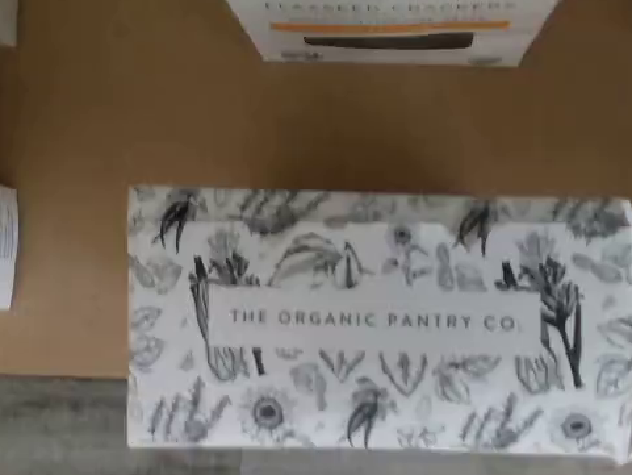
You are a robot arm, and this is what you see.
Which object has the greater depth, the point at (90, 49) or the point at (280, 220)?
The point at (90, 49).
Which object has the greater depth, the point at (188, 279) or the point at (300, 62)?
The point at (300, 62).
Which object has the greater depth, the point at (630, 473) or the point at (605, 90)?
The point at (630, 473).
Please report the distance between the lens and the point at (619, 105). [cm]
37 centimeters.
Estimate the true distance between the point at (630, 473) and the point at (605, 90). [cm]
20 centimeters.
